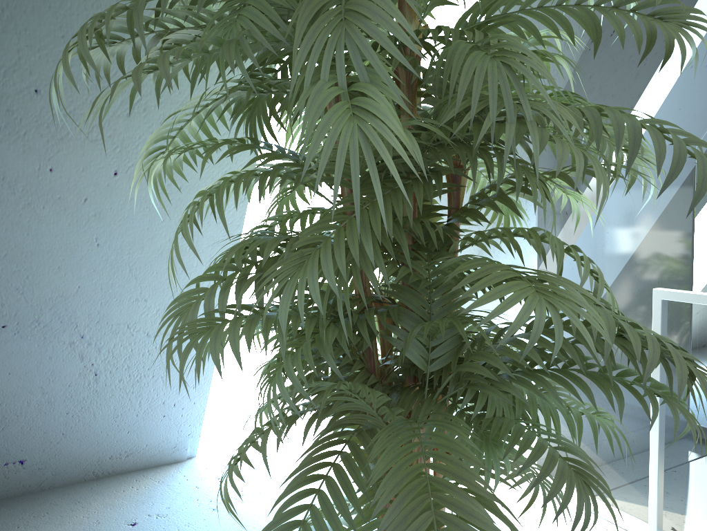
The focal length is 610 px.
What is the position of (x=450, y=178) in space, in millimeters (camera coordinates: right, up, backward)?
(162, 145, -1021)

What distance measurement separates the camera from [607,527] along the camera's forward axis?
6.95ft

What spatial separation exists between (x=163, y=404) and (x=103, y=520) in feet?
1.51

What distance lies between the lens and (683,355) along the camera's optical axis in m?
0.79

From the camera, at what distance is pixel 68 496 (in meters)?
2.45

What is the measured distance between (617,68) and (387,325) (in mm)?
1515

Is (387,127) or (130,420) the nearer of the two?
(387,127)

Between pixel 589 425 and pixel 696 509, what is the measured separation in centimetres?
43

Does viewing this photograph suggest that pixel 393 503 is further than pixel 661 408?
No

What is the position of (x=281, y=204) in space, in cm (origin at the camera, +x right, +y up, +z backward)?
(-15, 13, -126)

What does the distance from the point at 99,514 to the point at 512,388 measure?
2.00 metres

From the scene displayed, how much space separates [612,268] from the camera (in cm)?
208

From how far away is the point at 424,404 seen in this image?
0.95 metres

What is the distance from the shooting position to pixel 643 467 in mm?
2025

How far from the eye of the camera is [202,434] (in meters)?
3.01

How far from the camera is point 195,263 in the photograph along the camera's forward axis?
204cm

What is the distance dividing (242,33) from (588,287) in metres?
1.75

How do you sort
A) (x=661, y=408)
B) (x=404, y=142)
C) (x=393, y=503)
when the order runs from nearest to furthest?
1. (x=404, y=142)
2. (x=393, y=503)
3. (x=661, y=408)

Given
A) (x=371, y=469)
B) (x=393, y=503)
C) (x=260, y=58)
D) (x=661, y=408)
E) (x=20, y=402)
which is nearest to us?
(x=393, y=503)

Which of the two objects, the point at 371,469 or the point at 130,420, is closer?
the point at 371,469

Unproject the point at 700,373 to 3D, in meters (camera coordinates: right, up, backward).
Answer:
(0.42, -0.13, -0.75)

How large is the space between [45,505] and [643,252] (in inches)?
93.9

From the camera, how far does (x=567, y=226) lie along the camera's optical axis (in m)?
2.23
